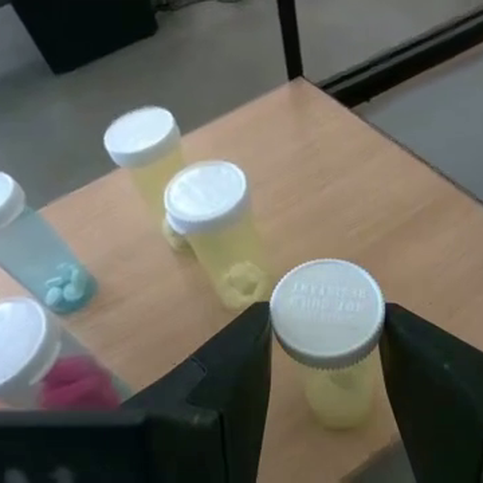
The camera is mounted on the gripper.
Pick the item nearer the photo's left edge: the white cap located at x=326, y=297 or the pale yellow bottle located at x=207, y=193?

the pale yellow bottle

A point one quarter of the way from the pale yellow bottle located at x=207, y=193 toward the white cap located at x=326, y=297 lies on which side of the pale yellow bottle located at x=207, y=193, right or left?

right

